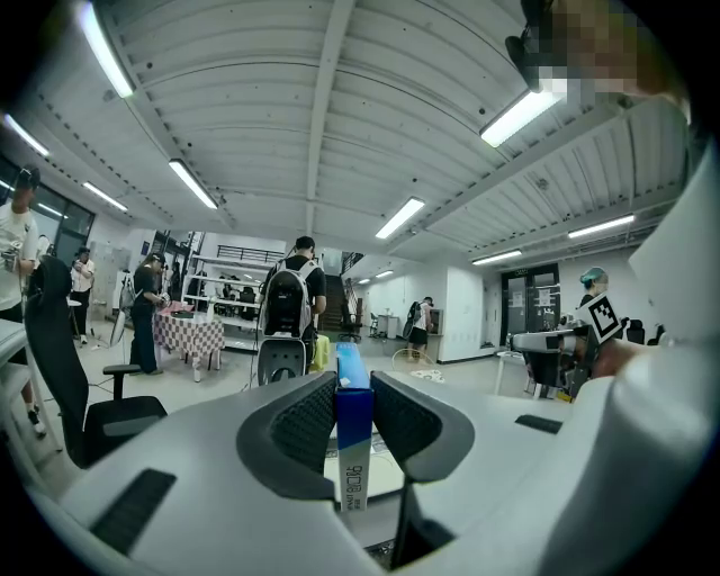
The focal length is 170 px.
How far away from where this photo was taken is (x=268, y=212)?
3.00 metres

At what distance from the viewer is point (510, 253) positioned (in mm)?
2611

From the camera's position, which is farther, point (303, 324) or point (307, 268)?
point (307, 268)

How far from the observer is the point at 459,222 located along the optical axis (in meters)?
2.72

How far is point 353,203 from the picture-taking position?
103.54 inches

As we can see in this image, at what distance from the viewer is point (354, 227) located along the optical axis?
11.542ft

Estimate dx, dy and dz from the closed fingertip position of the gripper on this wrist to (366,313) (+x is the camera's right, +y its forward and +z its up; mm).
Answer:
(307, 5205, -791)

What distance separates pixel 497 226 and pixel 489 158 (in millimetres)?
1760

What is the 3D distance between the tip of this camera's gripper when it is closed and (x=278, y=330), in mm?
1154

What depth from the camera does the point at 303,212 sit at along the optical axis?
3.00 meters

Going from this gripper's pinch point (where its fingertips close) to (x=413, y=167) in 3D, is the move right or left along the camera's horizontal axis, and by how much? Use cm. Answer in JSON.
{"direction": "right", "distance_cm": 68.2}

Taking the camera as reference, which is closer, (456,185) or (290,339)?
(290,339)

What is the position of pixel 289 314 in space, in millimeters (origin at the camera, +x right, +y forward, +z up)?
(-453, 1100, -189)

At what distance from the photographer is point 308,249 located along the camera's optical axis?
1389 mm

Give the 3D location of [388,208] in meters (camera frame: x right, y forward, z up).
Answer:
(0.552, 2.704, 1.334)

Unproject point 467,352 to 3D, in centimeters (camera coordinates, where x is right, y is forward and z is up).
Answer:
(290.1, 379.3, -172.4)

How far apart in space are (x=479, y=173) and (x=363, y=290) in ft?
14.17

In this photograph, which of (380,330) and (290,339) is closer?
(290,339)

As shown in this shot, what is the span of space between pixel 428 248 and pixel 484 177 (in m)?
2.47

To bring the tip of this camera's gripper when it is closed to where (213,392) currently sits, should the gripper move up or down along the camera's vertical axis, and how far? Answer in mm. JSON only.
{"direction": "down", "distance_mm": 1166}

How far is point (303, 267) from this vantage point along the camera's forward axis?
124.8 cm

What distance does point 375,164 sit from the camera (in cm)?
178.6

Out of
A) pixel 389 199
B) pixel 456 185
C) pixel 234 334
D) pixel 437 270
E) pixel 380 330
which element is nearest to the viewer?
pixel 456 185

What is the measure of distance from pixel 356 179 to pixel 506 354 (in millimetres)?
2854

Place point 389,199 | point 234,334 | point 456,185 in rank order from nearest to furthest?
1. point 456,185
2. point 389,199
3. point 234,334

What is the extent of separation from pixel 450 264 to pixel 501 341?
308.5 centimetres

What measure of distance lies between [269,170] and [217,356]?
9.096ft
